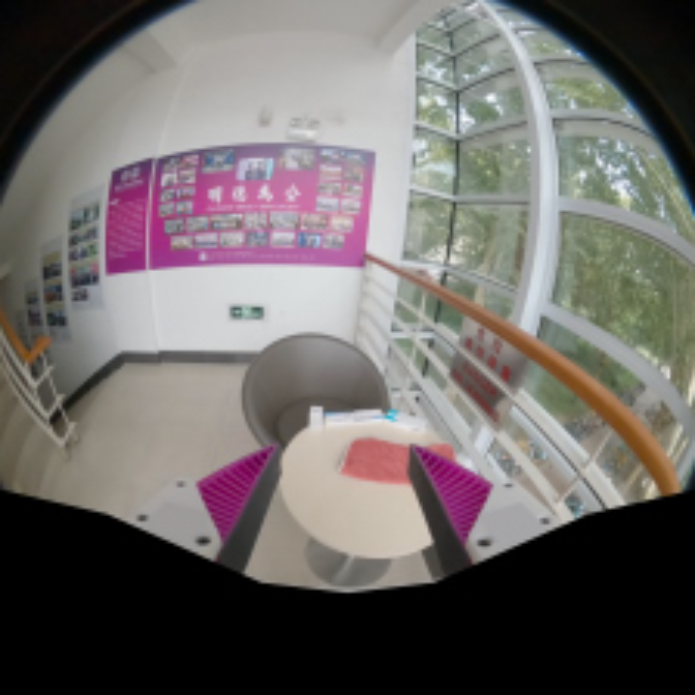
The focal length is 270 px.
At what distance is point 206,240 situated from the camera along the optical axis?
2130 millimetres

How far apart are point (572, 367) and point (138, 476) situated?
7.430ft

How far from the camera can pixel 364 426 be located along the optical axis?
972mm

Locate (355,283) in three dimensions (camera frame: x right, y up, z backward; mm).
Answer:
(72, 614, -2619)

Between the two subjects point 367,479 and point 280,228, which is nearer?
point 367,479

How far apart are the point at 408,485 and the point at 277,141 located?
8.600 ft

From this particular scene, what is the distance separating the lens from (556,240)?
4.236ft

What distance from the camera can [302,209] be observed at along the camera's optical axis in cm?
220.0

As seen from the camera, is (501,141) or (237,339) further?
(237,339)

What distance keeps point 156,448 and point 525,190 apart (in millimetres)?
3428

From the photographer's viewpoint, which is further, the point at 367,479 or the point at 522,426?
the point at 522,426

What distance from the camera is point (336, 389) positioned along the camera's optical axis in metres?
1.63

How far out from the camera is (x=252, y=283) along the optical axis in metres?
2.42

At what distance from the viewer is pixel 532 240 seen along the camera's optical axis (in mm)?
1363

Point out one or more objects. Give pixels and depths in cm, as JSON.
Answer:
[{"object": "grey chair", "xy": [308, 386], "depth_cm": 159.3}, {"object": "small pink-red towel", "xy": [376, 460], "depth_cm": 78.8}, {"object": "round white table", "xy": [336, 513], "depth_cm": 62.8}]

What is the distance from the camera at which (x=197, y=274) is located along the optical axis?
88.88 inches

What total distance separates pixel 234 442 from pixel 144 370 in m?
1.58

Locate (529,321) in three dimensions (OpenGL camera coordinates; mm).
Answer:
(1258, 176, -1577)
